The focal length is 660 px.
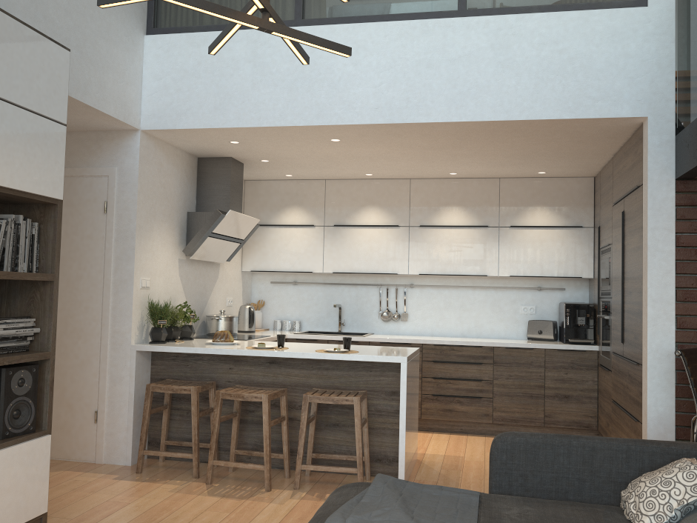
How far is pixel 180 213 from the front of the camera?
5.42 meters

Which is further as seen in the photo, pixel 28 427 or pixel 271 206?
pixel 271 206

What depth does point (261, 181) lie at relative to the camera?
677 centimetres

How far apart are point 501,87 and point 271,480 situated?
9.58 ft

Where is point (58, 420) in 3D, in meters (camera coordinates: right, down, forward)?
(-2.10, 1.15, 4.79)

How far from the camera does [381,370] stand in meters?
4.54

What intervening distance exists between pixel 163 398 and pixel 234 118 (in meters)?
2.10

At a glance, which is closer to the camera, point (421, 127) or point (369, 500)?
point (369, 500)

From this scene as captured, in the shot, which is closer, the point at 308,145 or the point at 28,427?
the point at 28,427

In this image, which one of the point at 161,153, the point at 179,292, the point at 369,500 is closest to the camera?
the point at 369,500

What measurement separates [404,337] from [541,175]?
1992 mm

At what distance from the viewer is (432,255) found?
637 centimetres

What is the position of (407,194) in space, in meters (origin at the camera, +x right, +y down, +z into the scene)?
(0.58, -0.66, 6.45)

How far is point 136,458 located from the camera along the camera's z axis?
4733 millimetres

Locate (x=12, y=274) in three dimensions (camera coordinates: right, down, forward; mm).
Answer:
(-1558, 60, 3072)

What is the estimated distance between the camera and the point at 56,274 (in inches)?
133

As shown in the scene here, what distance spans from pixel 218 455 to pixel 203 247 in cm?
172

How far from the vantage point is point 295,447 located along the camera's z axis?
15.2 feet

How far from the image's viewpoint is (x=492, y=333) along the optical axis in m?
6.52

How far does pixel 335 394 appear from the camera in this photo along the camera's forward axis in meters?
4.31

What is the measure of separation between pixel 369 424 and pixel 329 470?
0.51m

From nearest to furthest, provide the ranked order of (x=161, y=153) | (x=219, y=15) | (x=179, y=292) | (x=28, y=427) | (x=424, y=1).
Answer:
1. (x=219, y=15)
2. (x=28, y=427)
3. (x=424, y=1)
4. (x=161, y=153)
5. (x=179, y=292)

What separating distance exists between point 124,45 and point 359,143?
1.79m
